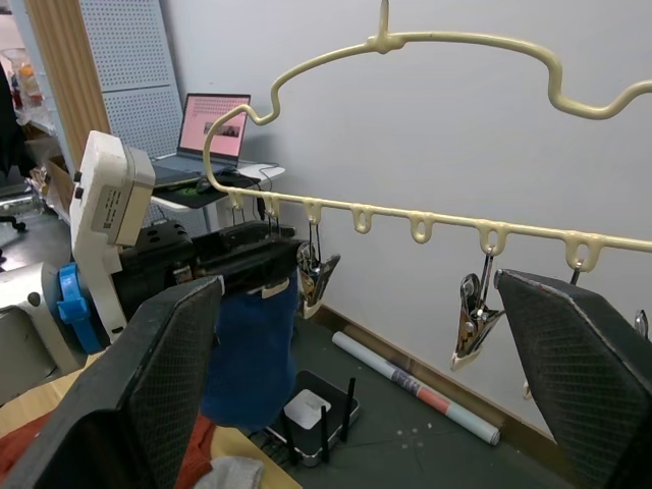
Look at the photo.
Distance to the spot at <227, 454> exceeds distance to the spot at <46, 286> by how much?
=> Around 179mm, I think.
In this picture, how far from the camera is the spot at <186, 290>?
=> Close to 87mm.
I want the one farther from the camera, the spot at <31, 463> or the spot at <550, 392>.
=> The spot at <550, 392>.
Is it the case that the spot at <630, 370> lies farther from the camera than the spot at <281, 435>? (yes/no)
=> No
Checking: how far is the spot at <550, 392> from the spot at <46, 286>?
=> About 213mm, straight-line.
